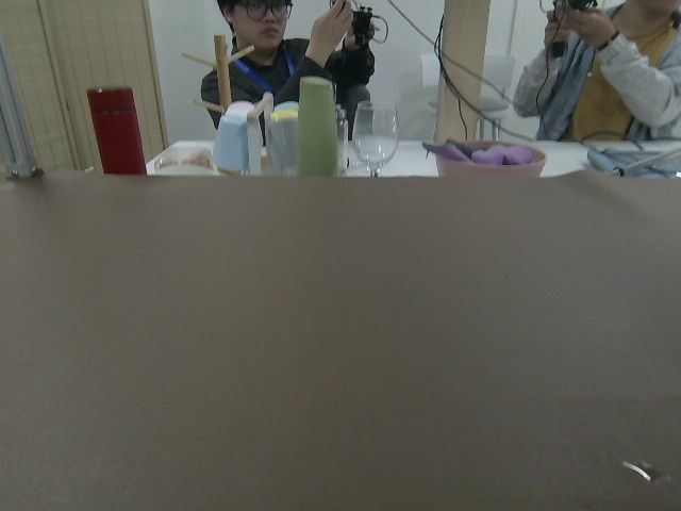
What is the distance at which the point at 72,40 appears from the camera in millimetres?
1680

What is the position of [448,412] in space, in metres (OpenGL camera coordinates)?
(0.066, -0.094, -0.302)

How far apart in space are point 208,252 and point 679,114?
1.406m

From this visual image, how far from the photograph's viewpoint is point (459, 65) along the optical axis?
48.16 inches

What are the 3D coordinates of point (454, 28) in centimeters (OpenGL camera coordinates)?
(27.4, 55.4, -119.1)

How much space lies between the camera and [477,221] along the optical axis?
57.5 cm

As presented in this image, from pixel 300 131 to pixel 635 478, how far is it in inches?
25.06

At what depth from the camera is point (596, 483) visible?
0.256 metres

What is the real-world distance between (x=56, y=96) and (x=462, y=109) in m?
1.344

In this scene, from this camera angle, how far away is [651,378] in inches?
13.00

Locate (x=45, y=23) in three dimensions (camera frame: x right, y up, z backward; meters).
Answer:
(-0.957, 0.758, -1.591)

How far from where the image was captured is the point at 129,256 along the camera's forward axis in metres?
0.494

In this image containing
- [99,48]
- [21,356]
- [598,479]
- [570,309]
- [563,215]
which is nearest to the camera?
[598,479]

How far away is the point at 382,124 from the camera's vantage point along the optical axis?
30.82 inches

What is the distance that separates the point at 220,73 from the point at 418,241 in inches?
28.30

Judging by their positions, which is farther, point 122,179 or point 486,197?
point 122,179

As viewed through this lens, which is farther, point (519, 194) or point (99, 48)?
point (99, 48)

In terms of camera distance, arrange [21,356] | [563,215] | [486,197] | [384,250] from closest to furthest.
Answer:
1. [21,356]
2. [384,250]
3. [563,215]
4. [486,197]

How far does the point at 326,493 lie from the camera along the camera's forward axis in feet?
0.824

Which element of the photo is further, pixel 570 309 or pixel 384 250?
pixel 384 250

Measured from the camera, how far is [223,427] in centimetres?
29.1

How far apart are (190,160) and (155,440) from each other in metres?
0.772

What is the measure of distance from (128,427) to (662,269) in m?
0.475
